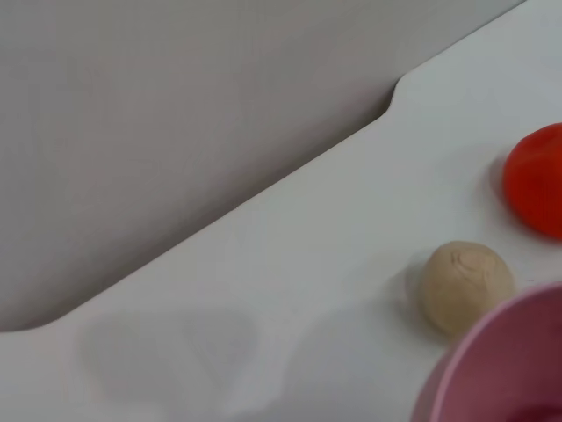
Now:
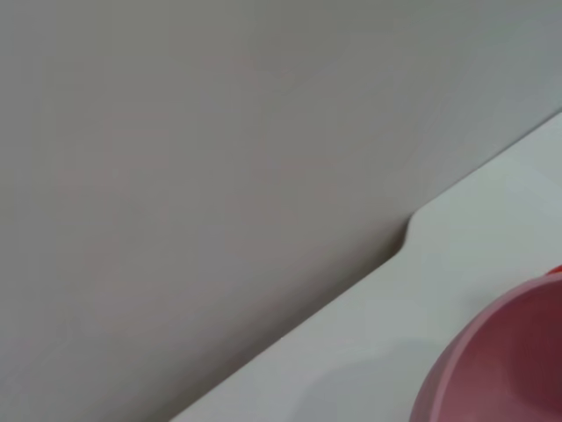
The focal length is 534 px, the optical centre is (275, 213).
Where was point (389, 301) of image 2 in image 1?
[369, 160]
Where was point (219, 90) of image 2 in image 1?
out of view
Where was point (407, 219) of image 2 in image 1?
[395, 83]
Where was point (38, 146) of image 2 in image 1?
out of view
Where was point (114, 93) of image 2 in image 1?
out of view
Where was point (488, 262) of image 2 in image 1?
[469, 127]
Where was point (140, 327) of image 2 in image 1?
[125, 165]
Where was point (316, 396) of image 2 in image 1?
[293, 241]
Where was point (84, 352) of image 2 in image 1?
[70, 183]
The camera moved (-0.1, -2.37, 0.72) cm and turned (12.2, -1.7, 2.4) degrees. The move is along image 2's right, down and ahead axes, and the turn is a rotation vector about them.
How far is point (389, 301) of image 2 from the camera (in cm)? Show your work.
Same point in image 1: (369, 160)
Lens distortion: small
Corrected for the turn = (369, 160) rotated by (-12.2, 1.7, -2.4) degrees = (386, 270)
Parallax in y = 270 - 301 = -31 px
Pixels from centre = 270 - 213 = 57 px
Depth = (focal length · move down - pixels from centre · move ahead) / parallax = (534 · (-2.37) - 57 · 0.72) / (-31) = (-1265.58 - 41.04) / (-31) = -1306.62 / (-31) = 42.1 cm
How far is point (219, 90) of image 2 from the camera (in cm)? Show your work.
Same point in image 1: out of view, so can't triangulate
Estimated depth ≈ 25.8 cm
